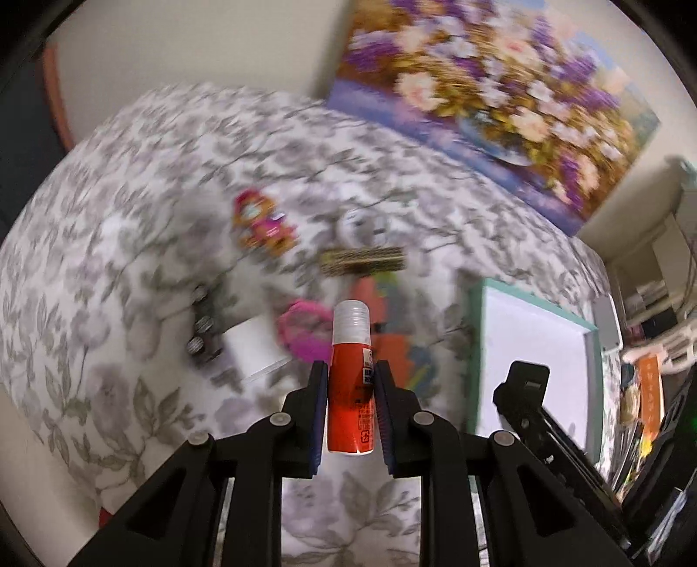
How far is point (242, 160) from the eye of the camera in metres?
0.31

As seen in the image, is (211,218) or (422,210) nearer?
(211,218)

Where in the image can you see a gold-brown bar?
(362, 260)

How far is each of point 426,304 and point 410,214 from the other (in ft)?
0.41

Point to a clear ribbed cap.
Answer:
(351, 324)

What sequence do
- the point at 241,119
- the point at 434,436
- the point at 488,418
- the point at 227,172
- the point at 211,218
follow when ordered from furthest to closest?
the point at 241,119
the point at 227,172
the point at 211,218
the point at 488,418
the point at 434,436

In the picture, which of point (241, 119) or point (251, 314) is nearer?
point (251, 314)

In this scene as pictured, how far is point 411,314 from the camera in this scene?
271 mm

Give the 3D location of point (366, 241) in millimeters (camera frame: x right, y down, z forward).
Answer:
(22, -65, 294)

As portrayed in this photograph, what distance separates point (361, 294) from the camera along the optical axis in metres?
0.25

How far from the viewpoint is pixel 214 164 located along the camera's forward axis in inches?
11.75

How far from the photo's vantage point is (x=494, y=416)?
241mm

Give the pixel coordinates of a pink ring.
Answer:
[305, 332]

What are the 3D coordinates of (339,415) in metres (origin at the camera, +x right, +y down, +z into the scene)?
(-0.003, 0.047, 0.103)

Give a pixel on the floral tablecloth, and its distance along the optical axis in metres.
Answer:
(131, 262), 0.222 metres

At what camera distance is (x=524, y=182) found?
0.40m

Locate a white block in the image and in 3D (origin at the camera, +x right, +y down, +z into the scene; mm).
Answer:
[253, 345], at (-74, 36, 200)

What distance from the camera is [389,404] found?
8.7 centimetres

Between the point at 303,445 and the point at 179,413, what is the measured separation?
0.604 feet

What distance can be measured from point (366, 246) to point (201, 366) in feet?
0.68

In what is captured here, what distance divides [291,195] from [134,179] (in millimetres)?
246

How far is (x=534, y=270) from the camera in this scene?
0.35m

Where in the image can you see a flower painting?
(501, 92)
